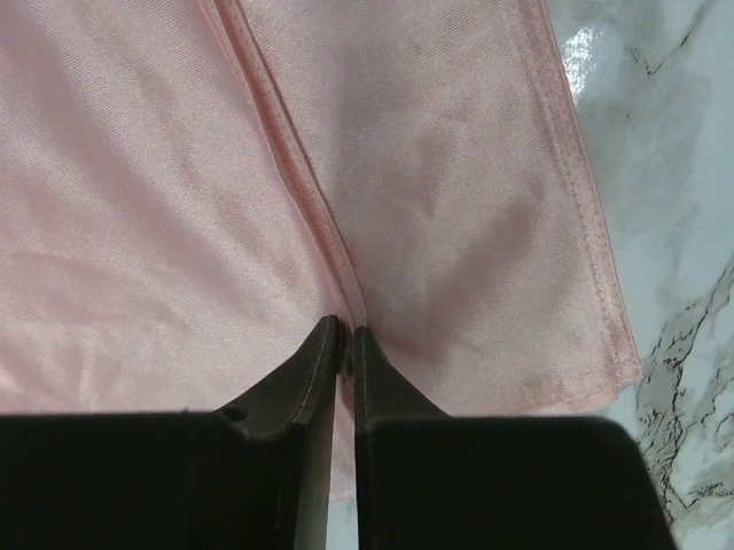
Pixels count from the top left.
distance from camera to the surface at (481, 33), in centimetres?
11.9 cm or so.
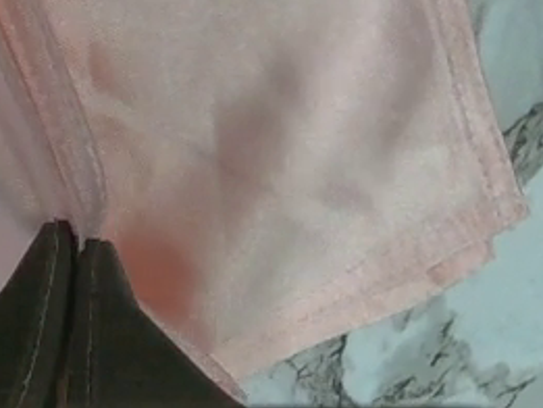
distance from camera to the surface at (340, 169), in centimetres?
18.5 cm or so.
